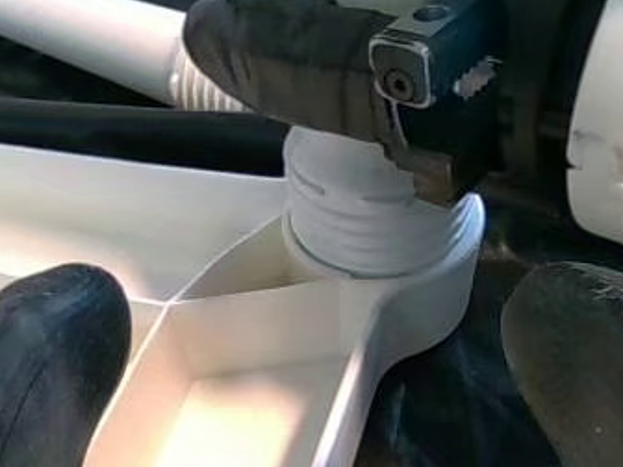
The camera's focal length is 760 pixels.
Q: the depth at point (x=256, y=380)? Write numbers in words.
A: Seven inches.
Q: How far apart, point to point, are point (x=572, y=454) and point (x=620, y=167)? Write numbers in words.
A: Two inches.
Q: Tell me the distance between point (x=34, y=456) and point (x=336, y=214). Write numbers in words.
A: Four inches.
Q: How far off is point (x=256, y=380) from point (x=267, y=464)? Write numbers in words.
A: One inch.
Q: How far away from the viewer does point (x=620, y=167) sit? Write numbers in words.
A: Five inches.
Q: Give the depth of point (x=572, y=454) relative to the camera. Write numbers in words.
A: Three inches.
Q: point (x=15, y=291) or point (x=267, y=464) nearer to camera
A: Point (x=15, y=291).
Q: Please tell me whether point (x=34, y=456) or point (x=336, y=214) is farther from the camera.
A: Point (x=336, y=214).
